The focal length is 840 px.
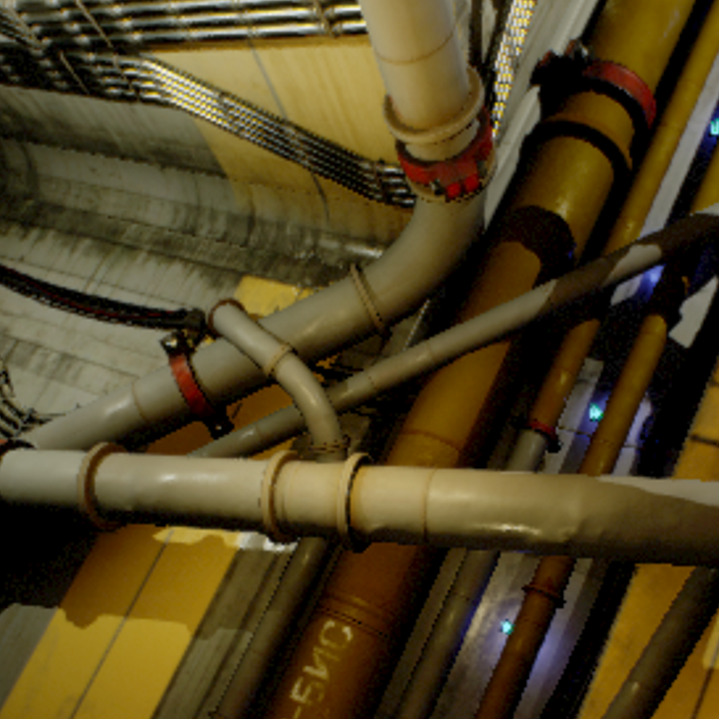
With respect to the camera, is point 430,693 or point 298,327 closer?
point 430,693

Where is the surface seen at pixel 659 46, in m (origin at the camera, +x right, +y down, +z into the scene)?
(2.68, -2.65, 8.10)

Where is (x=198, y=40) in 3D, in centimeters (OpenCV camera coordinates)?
(-113, -218, 672)

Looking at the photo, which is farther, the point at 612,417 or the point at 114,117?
the point at 114,117

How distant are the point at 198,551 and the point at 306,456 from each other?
46.6 inches

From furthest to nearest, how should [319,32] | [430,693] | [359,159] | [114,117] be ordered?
[114,117] → [359,159] → [319,32] → [430,693]

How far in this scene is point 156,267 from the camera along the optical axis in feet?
28.6

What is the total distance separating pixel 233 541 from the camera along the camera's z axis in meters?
6.77

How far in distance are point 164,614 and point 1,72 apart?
17.0ft

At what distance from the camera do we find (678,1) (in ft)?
27.2

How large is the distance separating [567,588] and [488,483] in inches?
66.8

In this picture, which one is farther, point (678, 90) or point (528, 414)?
point (678, 90)

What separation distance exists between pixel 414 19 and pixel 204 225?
13.6 feet

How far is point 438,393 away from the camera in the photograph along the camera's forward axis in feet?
21.7

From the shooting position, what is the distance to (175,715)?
608 centimetres

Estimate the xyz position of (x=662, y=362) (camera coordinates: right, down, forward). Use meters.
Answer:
(2.50, 0.07, 6.96)

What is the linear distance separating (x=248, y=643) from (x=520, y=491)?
96.3 inches

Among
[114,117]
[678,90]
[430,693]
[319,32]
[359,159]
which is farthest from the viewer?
[114,117]

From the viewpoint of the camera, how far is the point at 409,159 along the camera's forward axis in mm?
5956

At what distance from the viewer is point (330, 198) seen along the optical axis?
25.9ft

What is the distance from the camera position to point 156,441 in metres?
7.56

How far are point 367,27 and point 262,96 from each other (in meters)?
2.05

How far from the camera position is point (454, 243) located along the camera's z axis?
21.2 feet
